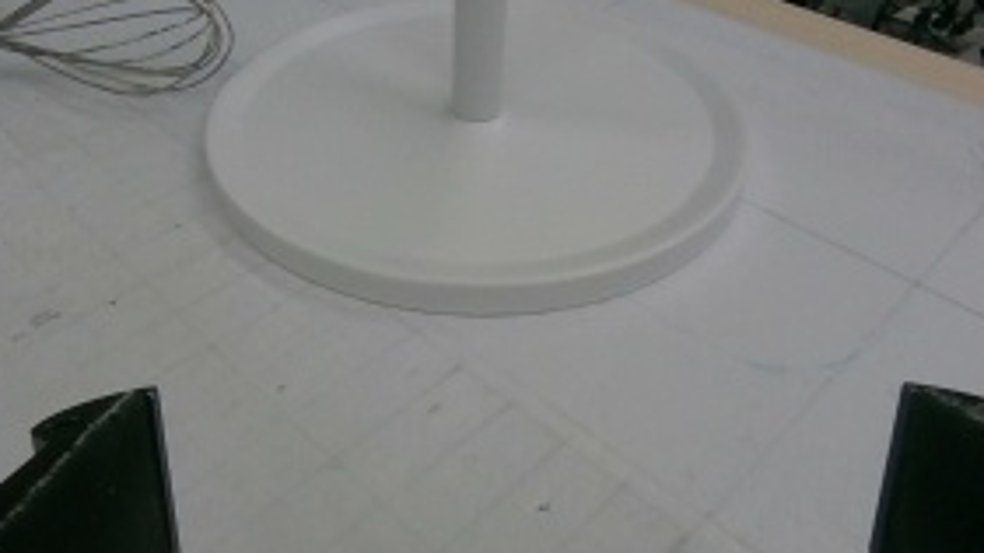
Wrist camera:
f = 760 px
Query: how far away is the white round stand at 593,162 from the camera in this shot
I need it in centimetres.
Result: 27.4 cm
